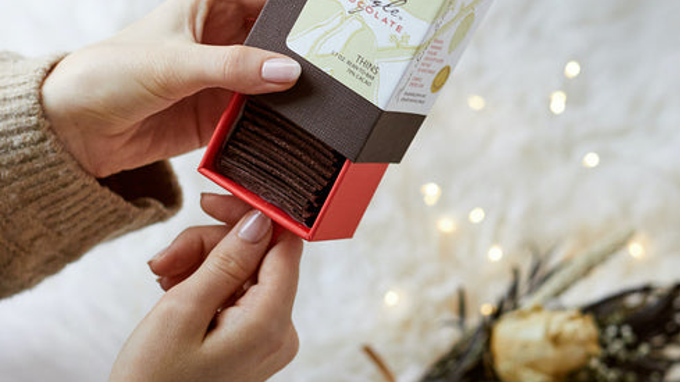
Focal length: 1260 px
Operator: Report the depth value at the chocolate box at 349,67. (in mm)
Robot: about 517mm
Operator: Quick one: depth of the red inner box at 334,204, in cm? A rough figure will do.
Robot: about 53cm
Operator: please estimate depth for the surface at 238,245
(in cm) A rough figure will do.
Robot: about 55cm
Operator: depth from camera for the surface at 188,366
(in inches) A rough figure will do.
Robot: about 21in
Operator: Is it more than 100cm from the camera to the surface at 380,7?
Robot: no
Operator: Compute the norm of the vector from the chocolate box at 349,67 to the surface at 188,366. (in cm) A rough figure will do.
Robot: about 14cm
